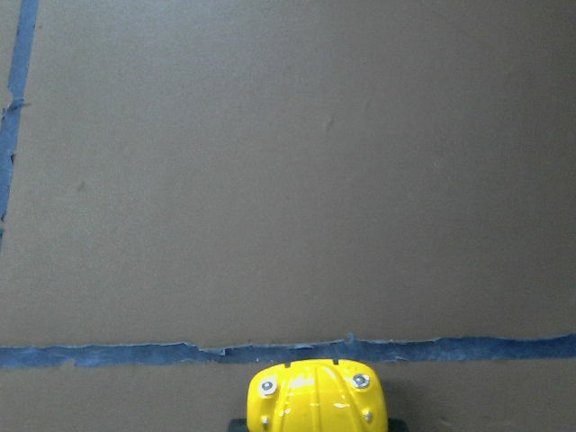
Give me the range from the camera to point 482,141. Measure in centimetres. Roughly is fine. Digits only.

20

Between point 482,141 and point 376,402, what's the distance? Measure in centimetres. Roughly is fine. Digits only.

13

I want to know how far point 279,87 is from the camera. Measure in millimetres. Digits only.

211

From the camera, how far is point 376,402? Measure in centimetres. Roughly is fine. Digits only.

14

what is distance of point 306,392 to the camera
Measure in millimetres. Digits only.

136

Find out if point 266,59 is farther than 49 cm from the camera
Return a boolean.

false

